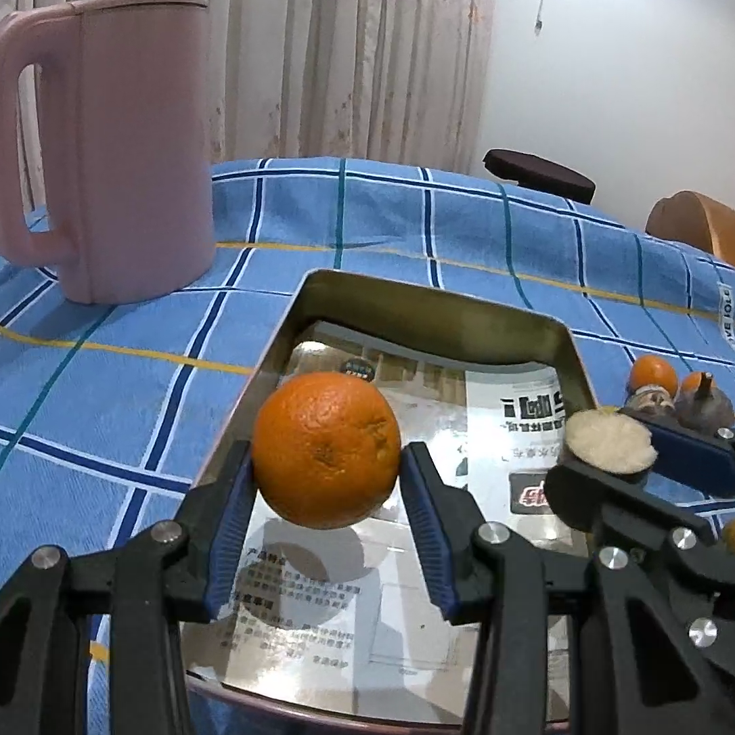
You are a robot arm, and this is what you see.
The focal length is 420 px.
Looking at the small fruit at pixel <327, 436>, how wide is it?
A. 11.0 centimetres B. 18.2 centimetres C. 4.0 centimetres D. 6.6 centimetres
C
